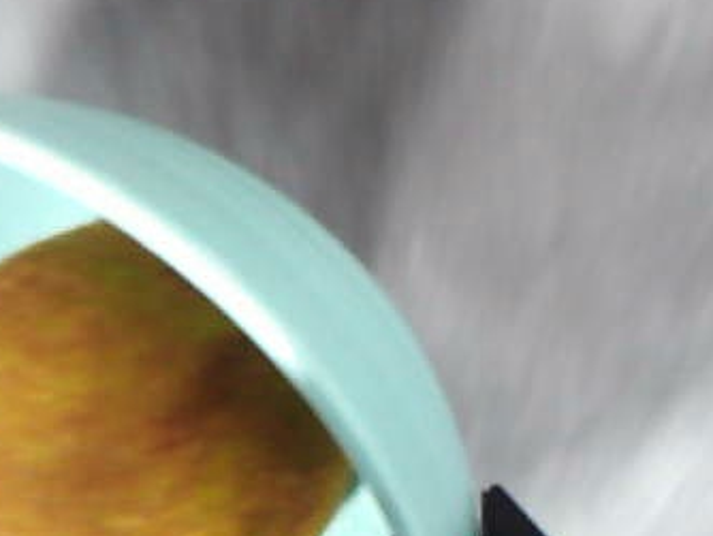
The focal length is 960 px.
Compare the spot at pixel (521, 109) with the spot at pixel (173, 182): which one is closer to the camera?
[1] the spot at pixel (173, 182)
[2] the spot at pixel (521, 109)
1
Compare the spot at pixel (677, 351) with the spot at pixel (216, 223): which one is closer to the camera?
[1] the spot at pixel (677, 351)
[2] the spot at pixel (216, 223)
2
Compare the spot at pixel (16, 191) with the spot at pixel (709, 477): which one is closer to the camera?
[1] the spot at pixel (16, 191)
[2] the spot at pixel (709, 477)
1
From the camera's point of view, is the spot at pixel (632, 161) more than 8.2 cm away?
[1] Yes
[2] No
1
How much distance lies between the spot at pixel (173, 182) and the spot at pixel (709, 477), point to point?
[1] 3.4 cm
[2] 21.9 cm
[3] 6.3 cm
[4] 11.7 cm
4
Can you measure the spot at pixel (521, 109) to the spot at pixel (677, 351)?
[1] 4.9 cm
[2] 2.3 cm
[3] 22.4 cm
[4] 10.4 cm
1
